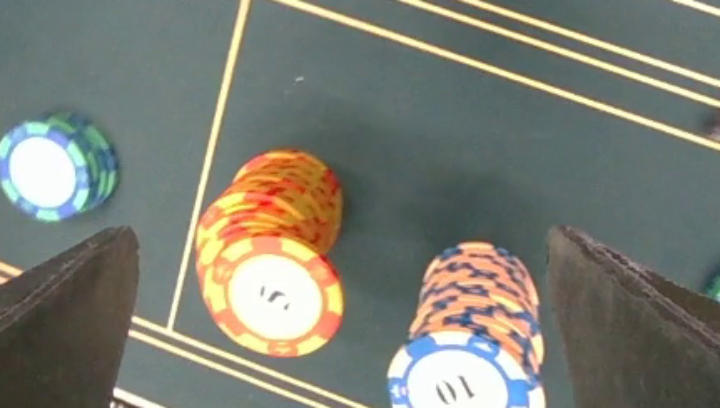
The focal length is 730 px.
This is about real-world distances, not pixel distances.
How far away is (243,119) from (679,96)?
15.0 centimetres

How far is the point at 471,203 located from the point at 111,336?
157 mm

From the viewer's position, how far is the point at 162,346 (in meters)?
0.316

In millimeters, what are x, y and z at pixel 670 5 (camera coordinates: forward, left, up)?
(224, -97, 62)

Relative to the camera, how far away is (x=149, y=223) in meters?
0.292

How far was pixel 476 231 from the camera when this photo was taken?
0.266 m

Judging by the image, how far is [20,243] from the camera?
30.9 centimetres

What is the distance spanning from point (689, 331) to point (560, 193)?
0.547 feet

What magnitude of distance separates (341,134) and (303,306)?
7.4 centimetres

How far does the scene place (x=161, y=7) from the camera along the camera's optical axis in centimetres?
25.5

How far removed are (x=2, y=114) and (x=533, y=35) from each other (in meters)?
0.208

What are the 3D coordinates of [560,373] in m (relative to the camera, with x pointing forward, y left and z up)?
(0.285, -0.077, -0.065)

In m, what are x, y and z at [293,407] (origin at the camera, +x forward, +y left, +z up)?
(0.315, 0.029, -0.086)

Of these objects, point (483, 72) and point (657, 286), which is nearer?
point (657, 286)

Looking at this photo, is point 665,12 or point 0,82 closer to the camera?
point 665,12

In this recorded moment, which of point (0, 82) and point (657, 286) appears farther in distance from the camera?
point (0, 82)

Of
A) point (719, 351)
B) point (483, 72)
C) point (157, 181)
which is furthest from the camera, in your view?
point (157, 181)

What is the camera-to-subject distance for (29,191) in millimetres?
281

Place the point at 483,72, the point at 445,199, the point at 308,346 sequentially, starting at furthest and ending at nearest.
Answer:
the point at 445,199 → the point at 483,72 → the point at 308,346

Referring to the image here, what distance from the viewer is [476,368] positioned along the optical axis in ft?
0.688

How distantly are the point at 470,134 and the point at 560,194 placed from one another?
38 mm

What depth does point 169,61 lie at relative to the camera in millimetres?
263

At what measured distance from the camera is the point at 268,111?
0.263 metres
